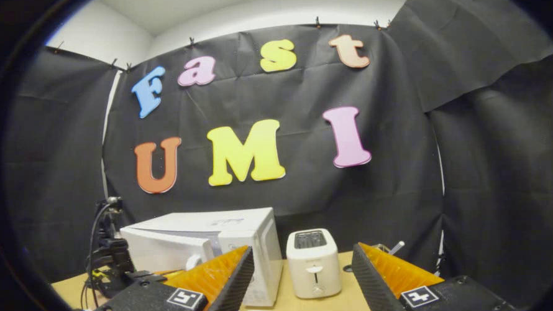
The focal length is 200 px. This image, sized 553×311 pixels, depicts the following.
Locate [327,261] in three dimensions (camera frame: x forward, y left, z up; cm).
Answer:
(38.2, -11.3, -27.3)

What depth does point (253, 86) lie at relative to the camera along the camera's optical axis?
959 mm

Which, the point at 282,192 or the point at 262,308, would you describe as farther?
the point at 282,192

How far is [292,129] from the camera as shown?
2.923 feet

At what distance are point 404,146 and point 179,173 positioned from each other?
107.3cm

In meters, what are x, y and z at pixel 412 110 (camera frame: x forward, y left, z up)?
(0.780, -0.654, 0.267)

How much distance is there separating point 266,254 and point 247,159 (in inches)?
20.98

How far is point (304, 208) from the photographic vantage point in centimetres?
80.9

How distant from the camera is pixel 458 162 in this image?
0.551 meters

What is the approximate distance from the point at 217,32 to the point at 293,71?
0.714 meters

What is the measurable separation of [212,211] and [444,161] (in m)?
1.090

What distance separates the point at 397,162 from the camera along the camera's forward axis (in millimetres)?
763

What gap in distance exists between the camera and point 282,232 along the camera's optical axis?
801 mm

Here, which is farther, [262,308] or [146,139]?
[146,139]

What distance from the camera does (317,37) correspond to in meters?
0.979

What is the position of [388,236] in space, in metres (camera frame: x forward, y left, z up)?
(0.715, -0.495, -0.407)

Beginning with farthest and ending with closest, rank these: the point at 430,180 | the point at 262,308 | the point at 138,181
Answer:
the point at 138,181, the point at 430,180, the point at 262,308

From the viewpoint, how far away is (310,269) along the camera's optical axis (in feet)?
1.245

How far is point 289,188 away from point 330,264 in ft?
1.560

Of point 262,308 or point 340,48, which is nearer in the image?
point 262,308

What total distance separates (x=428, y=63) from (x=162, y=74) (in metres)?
1.461

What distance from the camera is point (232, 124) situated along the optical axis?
930 millimetres

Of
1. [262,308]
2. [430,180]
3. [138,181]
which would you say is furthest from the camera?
[138,181]
